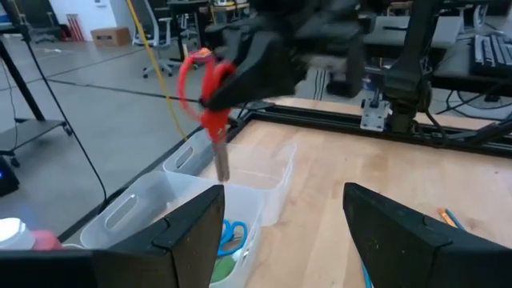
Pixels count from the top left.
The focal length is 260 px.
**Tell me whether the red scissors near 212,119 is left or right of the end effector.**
Left

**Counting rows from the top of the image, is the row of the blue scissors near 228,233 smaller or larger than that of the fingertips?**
Larger

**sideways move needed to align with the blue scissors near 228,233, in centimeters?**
Left by 5.4 centimeters

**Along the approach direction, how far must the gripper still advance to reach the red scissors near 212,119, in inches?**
About 4.7 inches

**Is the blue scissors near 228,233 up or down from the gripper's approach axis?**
Down

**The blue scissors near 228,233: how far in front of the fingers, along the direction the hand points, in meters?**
About 0.211 meters

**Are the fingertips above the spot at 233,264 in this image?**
Yes

